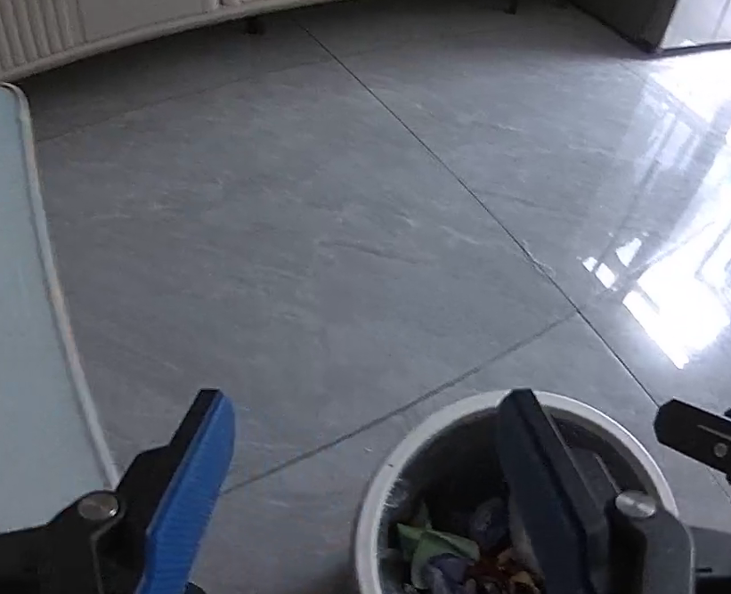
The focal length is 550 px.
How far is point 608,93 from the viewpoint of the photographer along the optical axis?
1.248m

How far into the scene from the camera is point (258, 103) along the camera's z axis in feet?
3.435

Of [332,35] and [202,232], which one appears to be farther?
[332,35]

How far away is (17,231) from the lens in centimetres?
21.1

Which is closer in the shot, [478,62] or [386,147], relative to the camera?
[386,147]

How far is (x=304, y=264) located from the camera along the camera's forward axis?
2.669 feet

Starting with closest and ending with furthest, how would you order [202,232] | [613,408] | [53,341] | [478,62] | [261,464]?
1. [53,341]
2. [261,464]
3. [613,408]
4. [202,232]
5. [478,62]

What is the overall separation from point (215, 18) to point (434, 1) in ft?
2.372

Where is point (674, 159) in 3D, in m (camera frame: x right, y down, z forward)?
(0.728, -0.310, 1.110)

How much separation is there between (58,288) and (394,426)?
1.738 feet

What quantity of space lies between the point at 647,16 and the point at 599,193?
0.862 metres

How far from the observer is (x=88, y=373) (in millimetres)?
663

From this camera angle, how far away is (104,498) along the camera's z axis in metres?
0.076

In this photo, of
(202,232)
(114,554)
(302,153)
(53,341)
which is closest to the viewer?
(114,554)

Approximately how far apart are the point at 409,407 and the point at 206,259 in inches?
14.64

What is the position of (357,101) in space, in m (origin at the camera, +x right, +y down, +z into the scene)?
(-0.017, -0.403, 1.083)

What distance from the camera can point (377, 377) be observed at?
2.347ft

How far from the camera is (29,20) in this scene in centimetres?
80.2

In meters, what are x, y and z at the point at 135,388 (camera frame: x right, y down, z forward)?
(-0.297, 0.123, 0.662)

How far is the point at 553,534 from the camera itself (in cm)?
8.1

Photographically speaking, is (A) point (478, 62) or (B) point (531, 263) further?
(A) point (478, 62)

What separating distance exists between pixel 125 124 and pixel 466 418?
90.7 centimetres

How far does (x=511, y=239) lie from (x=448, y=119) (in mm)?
333
